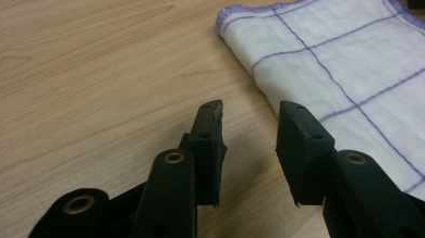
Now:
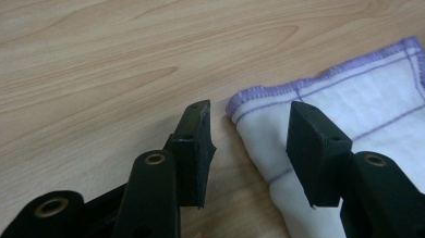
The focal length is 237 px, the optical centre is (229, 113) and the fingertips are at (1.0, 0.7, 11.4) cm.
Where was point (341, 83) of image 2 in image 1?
[313, 3]
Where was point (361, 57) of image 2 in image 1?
out of view
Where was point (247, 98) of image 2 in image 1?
[230, 11]
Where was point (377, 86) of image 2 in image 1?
[346, 3]
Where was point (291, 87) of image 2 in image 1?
[269, 8]
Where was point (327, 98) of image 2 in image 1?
[301, 14]
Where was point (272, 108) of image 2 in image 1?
[252, 19]
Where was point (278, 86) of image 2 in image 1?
[257, 7]
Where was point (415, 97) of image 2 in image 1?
[382, 10]
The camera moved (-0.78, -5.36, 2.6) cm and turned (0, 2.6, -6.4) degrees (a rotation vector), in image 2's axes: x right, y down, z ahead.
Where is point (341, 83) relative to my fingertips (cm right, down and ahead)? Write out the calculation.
In image 1: (313, 3)
Lens distortion: small
Without the rotation = (313, 3) rotated by (0, -2.6, 6.4) degrees = (313, 14)
Parallax in y = 14 - 83 = -69 px
Pixels from centre = 14 - 113 = -99 px
Depth = (focal length · move down - pixels from centre · move ahead) / parallax = (237 · (-5.36) - (-99) · 2.6) / (-69) = (-1270.32 - (-257.4)) / (-69) = -1012.92 / (-69) = 14.7 cm
Right of the camera = (x - centre x) · depth / focal length = (341 - 229) · 14.7 / 237 = 6.9 cm
Down from the camera = (y - centre y) · depth / focal length = (83 - 113) · 14.7 / 237 = -1.9 cm
Offset = (right, down, depth) - fingertips = (6.9, -1.9, 14.7) - (1.0, 0.7, 11.4) = (5.9, -2.6, 3.3) cm
Between the fingers? no
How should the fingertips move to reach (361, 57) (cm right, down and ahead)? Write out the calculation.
In image 1: out of view, so can't triangulate
Estimated depth ≈ 16.1 cm
Right of the camera ≈ 9.1 cm
Down from the camera ≈ -3.9 cm
Offset = (right, down, depth) - fingertips = (9.1, -3.9, 16.1) - (1.0, 0.7, 11.4) = (8.1, -4.6, 4.7) cm
Between the fingers? no
